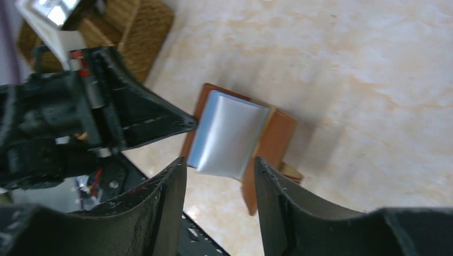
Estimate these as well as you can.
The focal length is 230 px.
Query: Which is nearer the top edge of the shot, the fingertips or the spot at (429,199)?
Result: The fingertips
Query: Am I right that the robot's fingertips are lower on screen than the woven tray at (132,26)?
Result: Yes
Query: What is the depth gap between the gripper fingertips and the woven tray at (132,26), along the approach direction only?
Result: 226 millimeters
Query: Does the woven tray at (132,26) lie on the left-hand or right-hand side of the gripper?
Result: Left
